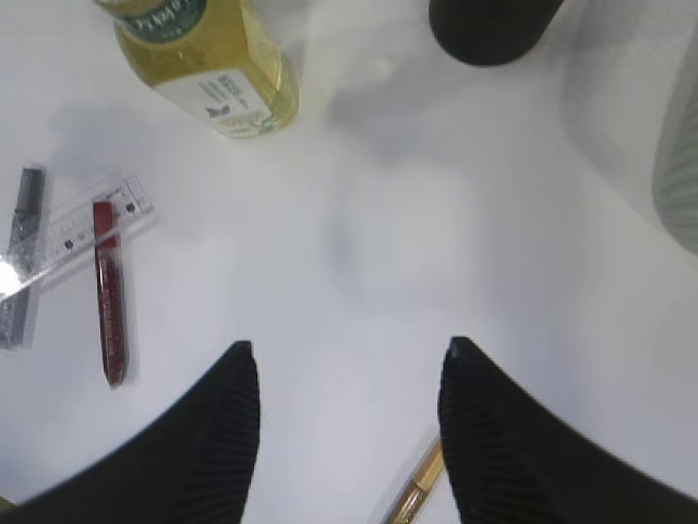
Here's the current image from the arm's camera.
The estimated depth of point (474, 491) from the camera is 9.5 centimeters.
The z-distance from the camera to point (345, 352) is 36.2 centimeters.
Looking at point (84, 227) and point (201, 26), what sits nearer the lens is point (201, 26).
Point (556, 239) sits 35.0 centimeters from the camera.
The depth of point (590, 390) is 34.4 centimeters.
The camera sees point (245, 392) at a depth of 10.5 centimeters.
distance from point (201, 26) to point (556, 239) is roughly 24.8 centimeters
